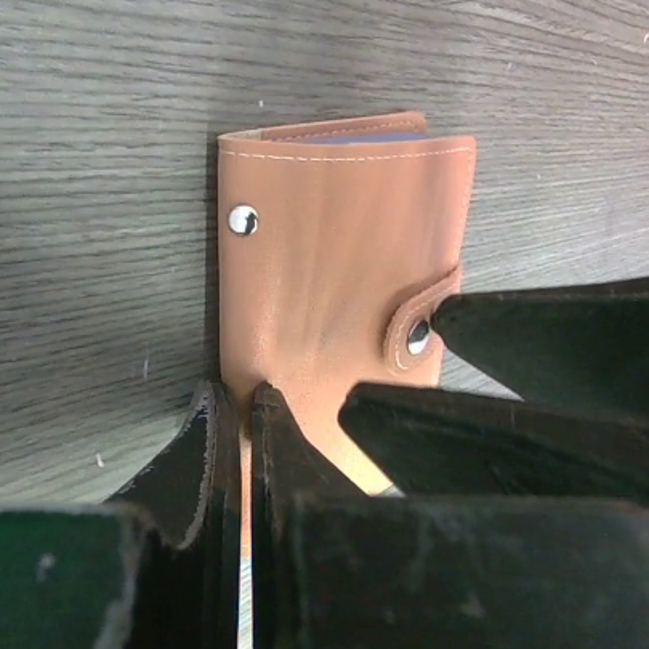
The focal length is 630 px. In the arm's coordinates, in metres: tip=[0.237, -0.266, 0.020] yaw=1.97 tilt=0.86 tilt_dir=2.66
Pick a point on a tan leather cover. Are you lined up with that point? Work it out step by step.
Tan leather cover: pixel (348, 258)
Spot straight below the gripper: (218, 390)
Offset right in the image: about 0.026 m
Offset up in the image: about 0.033 m
Image right, in the arm's axes = (cos(yaw), sin(yaw)) = (cos(1.97), sin(1.97)) = (-0.389, 0.921)
Image up, in the arm's axes = (-sin(yaw), cos(yaw)) = (-0.921, -0.389)
Move = offset right * image right + offset up * image up = 0.026 * (-0.389, 0.921) + 0.033 * (-0.921, -0.389) = (-0.041, 0.011) m
Goal = tip + move = (0.237, -0.266) + (-0.041, 0.011) = (0.196, -0.255) m
Length of the move = sqrt((-0.041)^2 + 0.011^2) = 0.042 m
Lined up (within 0.02 m)? 0.042 >= 0.02, so no
